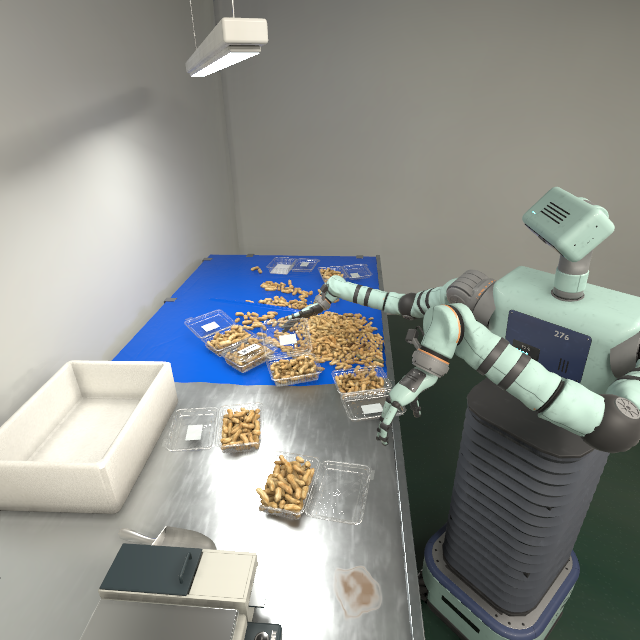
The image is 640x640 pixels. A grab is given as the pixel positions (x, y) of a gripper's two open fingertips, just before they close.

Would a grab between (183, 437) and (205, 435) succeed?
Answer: Yes

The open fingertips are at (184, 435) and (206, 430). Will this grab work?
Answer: Yes

